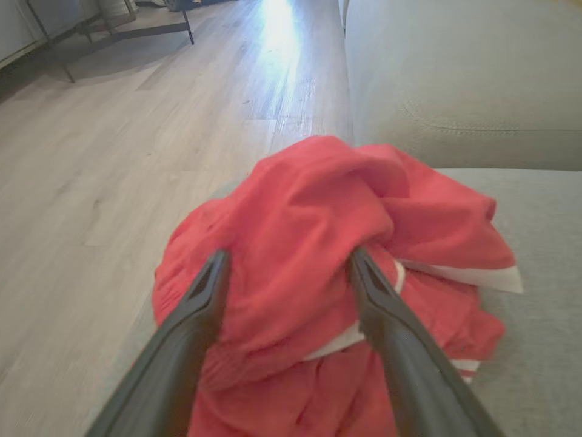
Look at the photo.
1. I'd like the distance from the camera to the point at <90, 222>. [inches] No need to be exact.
Approximately 32 in.
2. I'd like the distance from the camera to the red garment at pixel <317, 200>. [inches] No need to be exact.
Approximately 4 in.
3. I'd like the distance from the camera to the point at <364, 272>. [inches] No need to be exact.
Approximately 4 in.
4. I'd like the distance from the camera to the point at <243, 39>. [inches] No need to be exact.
Approximately 71 in.
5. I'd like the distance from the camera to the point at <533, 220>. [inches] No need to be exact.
Approximately 9 in.
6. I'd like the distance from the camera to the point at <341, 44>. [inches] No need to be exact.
Approximately 64 in.
